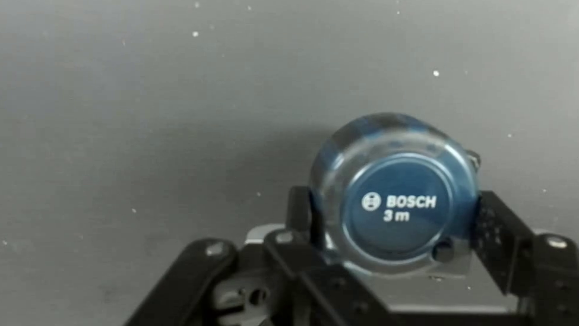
Q: Calculate the distance from the spot at pixel <116, 82> to the tape measure @ <397, 209>. Measure in centimeters. Number only.
A: 14.9
Q: Which is closest to the camera between the tape measure @ <397, 209> and the spot at pixel <105, 28>?
A: tape measure @ <397, 209>
Q: How far away from the viewer does the spot at pixel <13, 204> sit? Measure in centimeters. Number only.
A: 23.0
Q: So which is further, the spot at pixel <129, 31> or the spot at pixel <24, 304>?
A: spot at pixel <24, 304>
Q: Find out if the spot at pixel <393, 253> is farther than 8 cm from the camera
Answer yes or no.
A: Yes.
